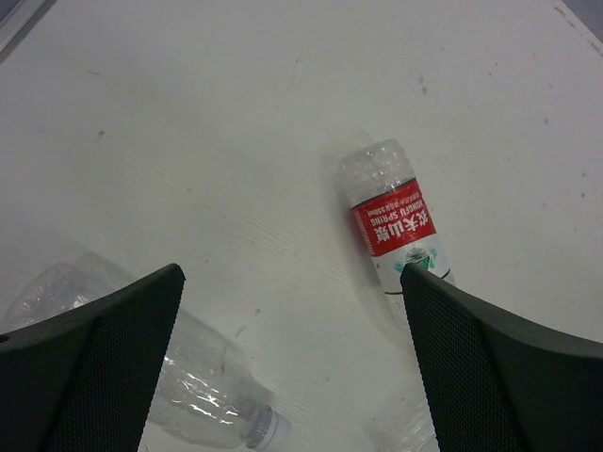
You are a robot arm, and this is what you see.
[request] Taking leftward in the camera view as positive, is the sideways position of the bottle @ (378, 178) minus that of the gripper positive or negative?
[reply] Negative.
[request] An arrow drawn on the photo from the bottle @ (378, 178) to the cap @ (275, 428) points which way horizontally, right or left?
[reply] Left.
